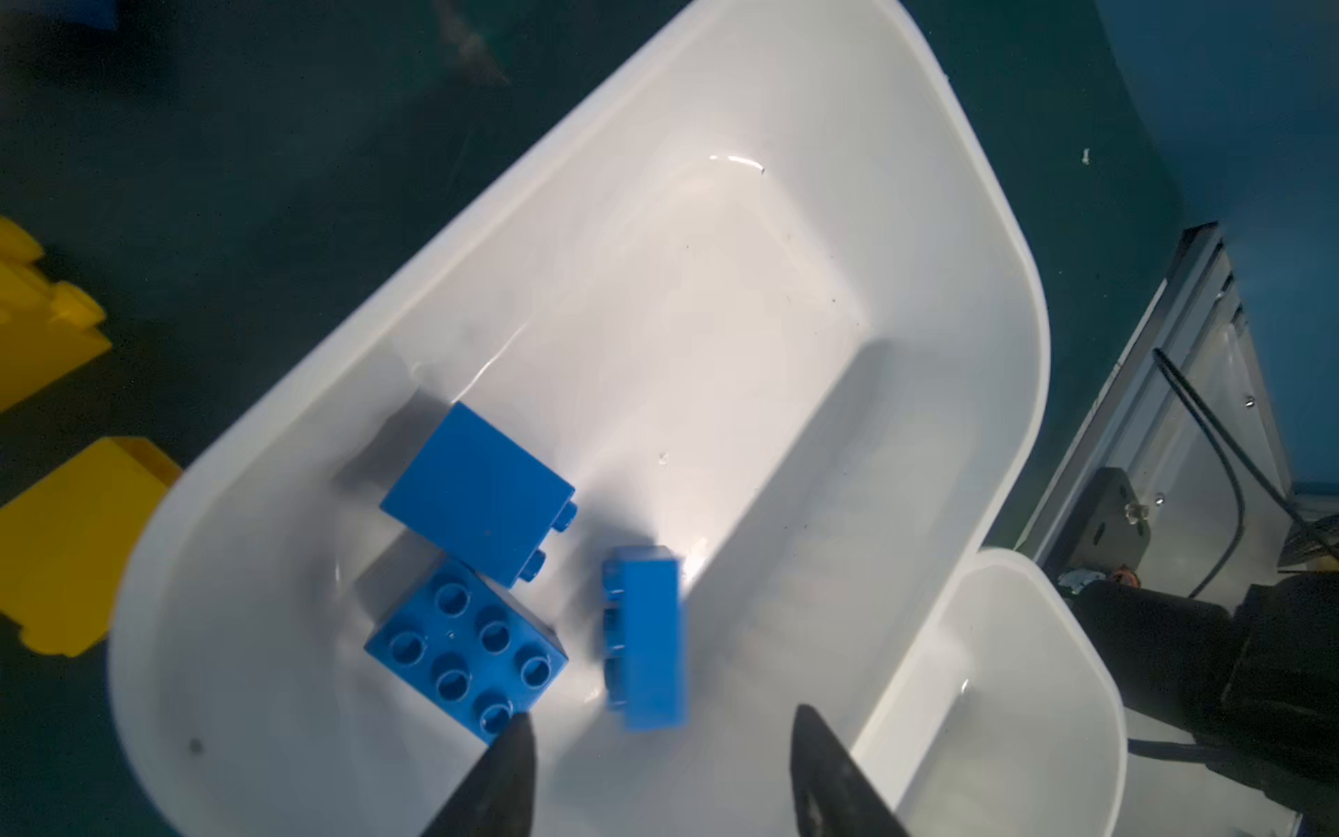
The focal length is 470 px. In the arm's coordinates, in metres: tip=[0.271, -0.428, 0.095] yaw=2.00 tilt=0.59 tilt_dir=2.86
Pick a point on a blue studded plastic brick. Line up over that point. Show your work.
Blue studded plastic brick: at (476, 495)
Where the gripper would land: (570, 603)
Offset right in the picture ≈ -0.031 m
Offset up in the picture ≈ 0.040 m
Picture right, in the arm's axes = (cos(yaw), sin(yaw)) = (cos(2.00), sin(2.00)) = (-0.416, 0.909)
Picture up, in the arm's axes = (-sin(yaw), cos(yaw)) = (-0.909, -0.416)
Move = offset right · picture right + offset up · picture up = -0.031 · (-0.416, 0.909) + 0.040 · (-0.909, -0.416) = (-0.023, -0.045) m
Target = tip + move = (0.271, -0.428) + (-0.023, -0.045) = (0.248, -0.473) m
Length of the move = √((-0.023)² + (-0.045)²) = 0.051 m
Lined up before moving (within 0.02 m)? 0.051 ≥ 0.02, so no
